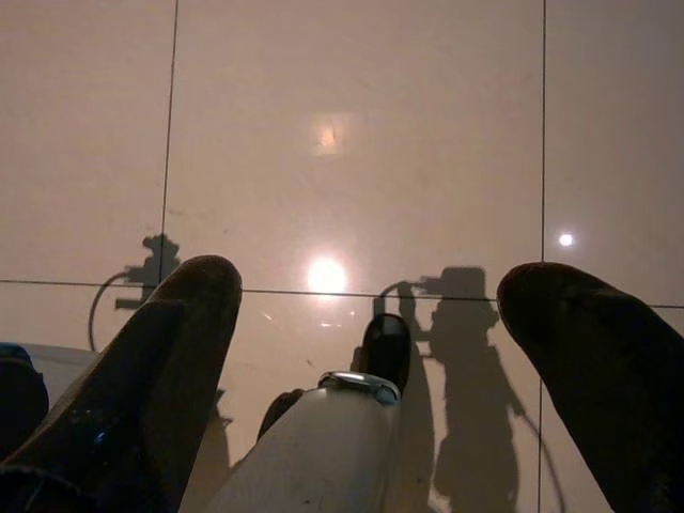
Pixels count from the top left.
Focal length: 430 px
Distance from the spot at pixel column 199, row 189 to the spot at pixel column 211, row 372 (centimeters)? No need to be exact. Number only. 63
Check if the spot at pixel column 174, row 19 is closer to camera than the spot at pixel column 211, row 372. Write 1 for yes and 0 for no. 0
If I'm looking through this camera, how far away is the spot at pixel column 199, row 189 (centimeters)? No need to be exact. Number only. 67
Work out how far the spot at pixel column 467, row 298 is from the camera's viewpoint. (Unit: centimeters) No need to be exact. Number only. 62
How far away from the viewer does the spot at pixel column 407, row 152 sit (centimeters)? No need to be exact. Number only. 64
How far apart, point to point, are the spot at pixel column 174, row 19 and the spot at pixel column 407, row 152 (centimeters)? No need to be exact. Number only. 42
